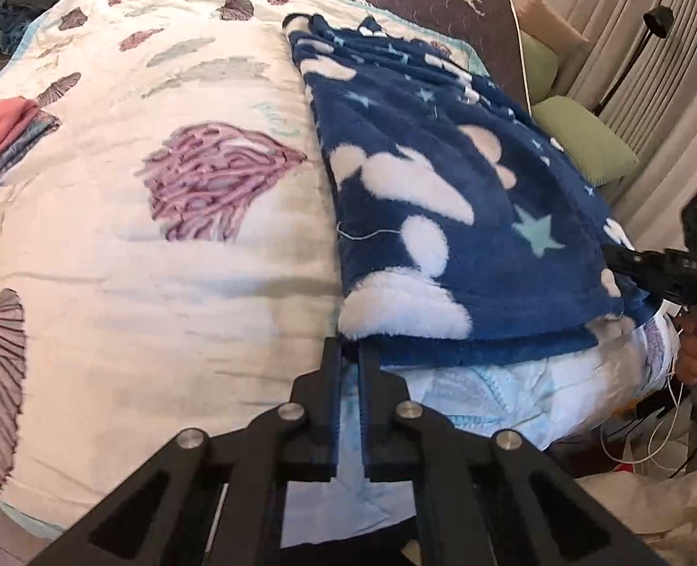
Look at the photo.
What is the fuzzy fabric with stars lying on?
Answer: It is lying on the cream patterned cover on the bed.
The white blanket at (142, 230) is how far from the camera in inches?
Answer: approximately 5.0 inches
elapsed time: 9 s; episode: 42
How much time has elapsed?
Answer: The elapsed time is 9 s.
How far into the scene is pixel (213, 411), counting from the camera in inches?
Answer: approximately 4.0 inches
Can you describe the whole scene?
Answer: A bed is covered with a cream spread printed with shell and coral shapes, and a fuzzy blue fabric with white patches and stars lies on top. Black gripper jaws reach in from the bottom edge, and another dark gripper is at the right. Green cushions and pale curtains can be seen in the background.
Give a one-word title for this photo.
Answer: Bedding
